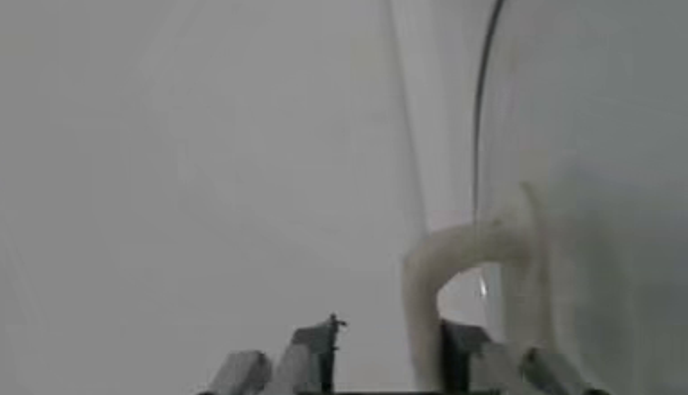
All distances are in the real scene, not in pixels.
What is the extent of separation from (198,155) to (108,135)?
81mm

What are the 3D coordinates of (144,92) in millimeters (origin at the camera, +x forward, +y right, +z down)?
(530, -178, -94)

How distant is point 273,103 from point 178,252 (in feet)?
0.52

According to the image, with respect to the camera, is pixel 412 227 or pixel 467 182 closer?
pixel 467 182

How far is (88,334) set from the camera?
0.52 metres

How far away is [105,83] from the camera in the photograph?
0.53 meters

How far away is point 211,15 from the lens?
0.54 m

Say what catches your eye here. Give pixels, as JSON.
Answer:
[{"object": "white knob", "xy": [424, 270]}]

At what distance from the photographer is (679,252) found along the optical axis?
6.74 inches

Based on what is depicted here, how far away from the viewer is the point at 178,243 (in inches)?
20.88

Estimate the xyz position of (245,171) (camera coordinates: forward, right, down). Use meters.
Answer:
(0.535, -0.089, -0.024)

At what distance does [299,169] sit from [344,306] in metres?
0.13

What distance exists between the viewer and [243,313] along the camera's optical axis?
0.53 metres

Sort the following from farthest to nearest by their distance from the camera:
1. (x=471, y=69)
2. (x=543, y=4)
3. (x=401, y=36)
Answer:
(x=401, y=36), (x=471, y=69), (x=543, y=4)

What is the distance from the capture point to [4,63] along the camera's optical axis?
52.2 cm

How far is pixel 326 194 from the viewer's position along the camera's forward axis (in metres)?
0.54

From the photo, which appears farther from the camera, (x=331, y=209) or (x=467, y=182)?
(x=331, y=209)

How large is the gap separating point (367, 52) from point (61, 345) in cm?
37.7
